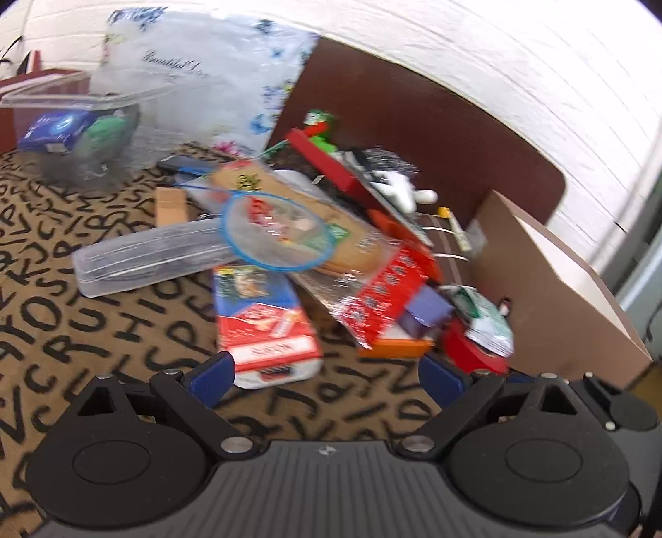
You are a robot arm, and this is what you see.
<question>How far does the camera sit from the spot at x=483, y=177? Round it.</question>
<answer>around 44 cm</answer>
<question>Which is farther away in this picture, the spot at x=445, y=468 or the spot at x=277, y=288?</question>
<answer>the spot at x=277, y=288</answer>
<question>Next, the distance between the spot at x=171, y=116 and the spot at x=353, y=49. Round it.</question>
<answer>around 31 cm</answer>
<question>How far back from the lens is the spot at x=323, y=253? Round it.</question>
<answer>around 25 cm</answer>
<question>Is the spot at x=171, y=116 more than 20 cm from where the picture was taken? Return a boolean.</question>
<answer>true</answer>
<question>the depth at the spot at x=528, y=92? Round it.</question>
<answer>around 38 cm</answer>
